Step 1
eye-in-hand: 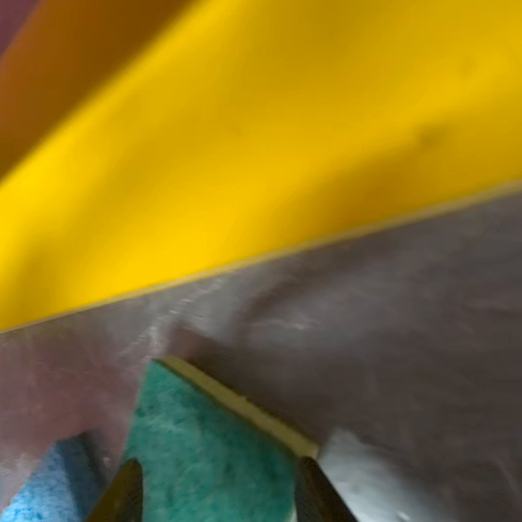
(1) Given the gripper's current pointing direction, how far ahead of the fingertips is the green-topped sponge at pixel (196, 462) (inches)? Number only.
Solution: 0.7
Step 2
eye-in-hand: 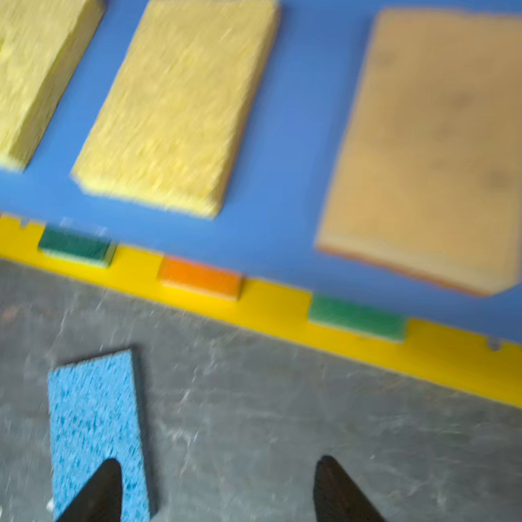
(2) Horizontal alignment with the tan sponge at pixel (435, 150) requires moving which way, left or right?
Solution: right
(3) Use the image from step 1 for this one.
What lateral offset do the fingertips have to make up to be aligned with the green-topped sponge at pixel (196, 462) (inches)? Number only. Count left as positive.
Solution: 0.2
